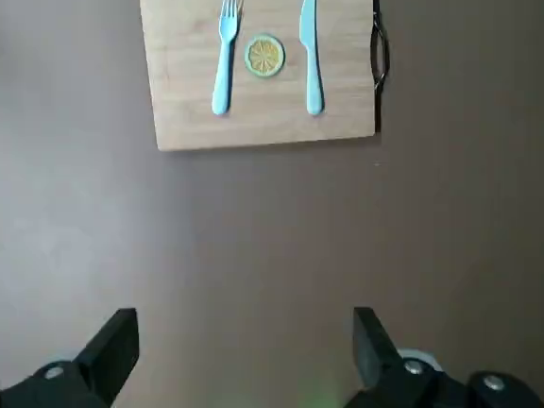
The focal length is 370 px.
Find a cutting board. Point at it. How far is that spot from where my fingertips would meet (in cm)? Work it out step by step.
Where the fingertips would meet: pixel (248, 311), depth: about 15.6 cm
Cutting board: pixel (179, 8), depth: about 52.8 cm
Forward = object depth - fingertip depth = 52.8 - 15.6 = 37.2 cm
Right of the fingertips: about -12.0 cm
Down from the fingertips: about -30.8 cm
Total distance = sqrt(forward^2 + right^2 + down^2) = sqrt(37.2^2 + (-12.0)^2 + (-30.8)^2) = 49.8 cm
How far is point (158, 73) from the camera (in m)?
0.547
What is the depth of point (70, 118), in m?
0.571
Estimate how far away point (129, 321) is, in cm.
13.2
